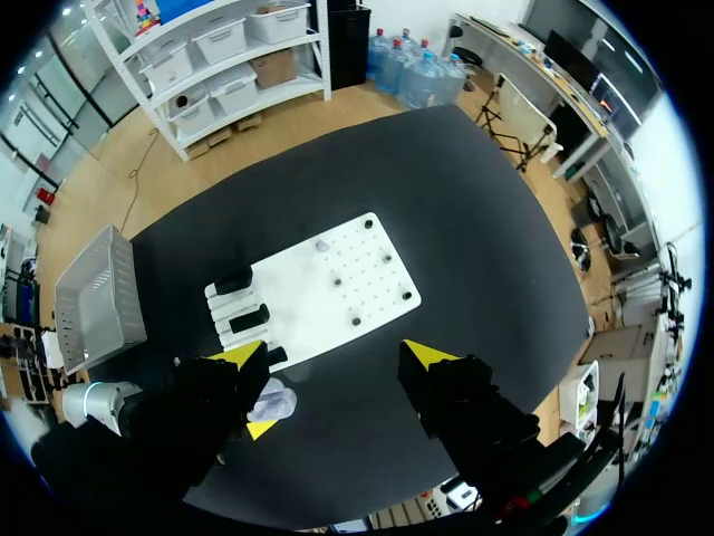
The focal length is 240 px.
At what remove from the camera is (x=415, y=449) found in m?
0.264

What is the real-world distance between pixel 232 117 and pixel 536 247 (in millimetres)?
1710

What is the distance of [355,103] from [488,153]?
1410mm

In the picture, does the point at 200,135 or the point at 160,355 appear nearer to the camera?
the point at 160,355

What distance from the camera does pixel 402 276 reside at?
0.335m

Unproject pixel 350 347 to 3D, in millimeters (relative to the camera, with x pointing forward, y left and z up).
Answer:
(312, -11, -121)

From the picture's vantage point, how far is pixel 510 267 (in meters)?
0.343

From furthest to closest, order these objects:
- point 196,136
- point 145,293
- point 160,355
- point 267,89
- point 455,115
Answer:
point 267,89, point 196,136, point 455,115, point 145,293, point 160,355

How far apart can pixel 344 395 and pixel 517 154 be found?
185.3 cm

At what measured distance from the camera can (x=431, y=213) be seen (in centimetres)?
36.8

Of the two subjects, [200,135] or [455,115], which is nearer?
[455,115]

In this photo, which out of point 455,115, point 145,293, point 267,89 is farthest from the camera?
point 267,89

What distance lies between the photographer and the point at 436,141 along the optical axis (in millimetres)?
417

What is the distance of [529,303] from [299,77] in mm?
1893

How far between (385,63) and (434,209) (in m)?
1.583

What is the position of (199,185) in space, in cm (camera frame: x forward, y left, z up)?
(127.8, 93.4, 48.7)

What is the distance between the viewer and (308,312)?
321 millimetres

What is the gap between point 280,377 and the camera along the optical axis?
0.299m

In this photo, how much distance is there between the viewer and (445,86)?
117.0 centimetres

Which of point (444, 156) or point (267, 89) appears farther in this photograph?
point (267, 89)

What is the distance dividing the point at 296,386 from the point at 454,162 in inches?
19.00

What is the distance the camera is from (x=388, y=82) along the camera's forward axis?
136.1 centimetres

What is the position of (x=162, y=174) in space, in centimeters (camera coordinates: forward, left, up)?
(131.9, 137.2, 65.4)
